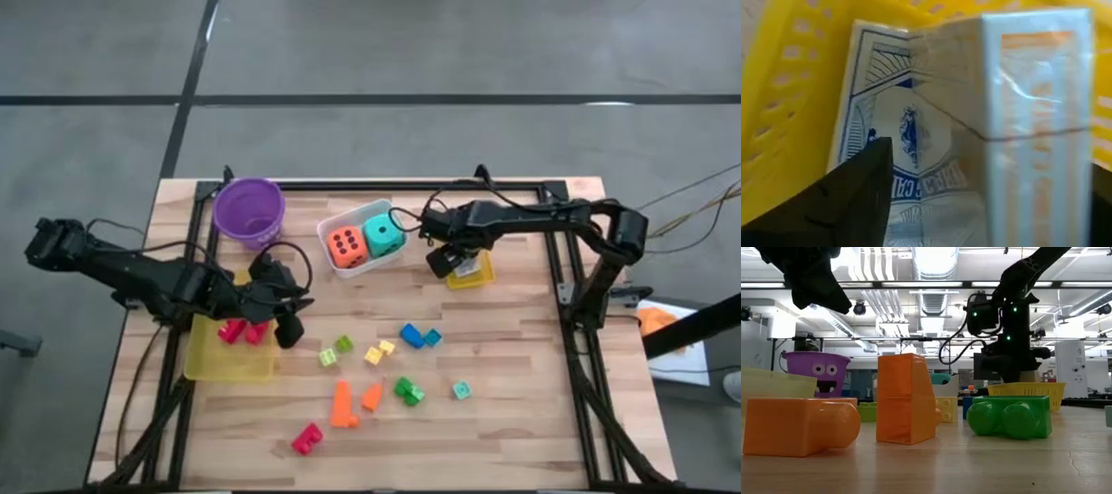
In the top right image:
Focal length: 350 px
Operator: The card pack @ (1035, 130) sideways from the fingers: how far?
Robot: 6 mm right or so.
Operator: Camera distance of the card pack @ (1035, 130)?
Robot: It's 55 mm away.
Operator: up or down in the cam view to aim at the card pack @ (1035, 130)
Robot: The answer is up.
